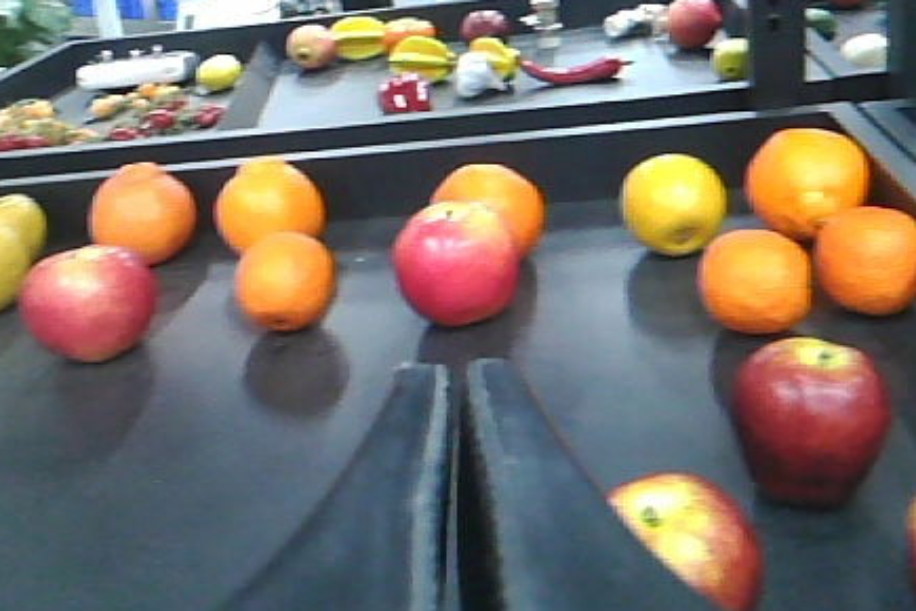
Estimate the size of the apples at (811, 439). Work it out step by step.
Real size ≈ 8.4 cm
Endpoints: (811, 340), (811, 506)
Apparent size = 506 - 340 = 166 px
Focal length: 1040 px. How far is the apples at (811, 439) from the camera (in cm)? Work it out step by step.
Distance = focal length × real size / apparent size = 1040 × 8.4 / 166 = 52.6 cm
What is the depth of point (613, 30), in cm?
166.0
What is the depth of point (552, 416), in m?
0.662
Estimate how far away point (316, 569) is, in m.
0.077
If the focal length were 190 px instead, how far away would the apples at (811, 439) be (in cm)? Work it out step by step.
Distance = focal length × real size / apparent size = 190 × 8.4 / 166 = 9.6 cm
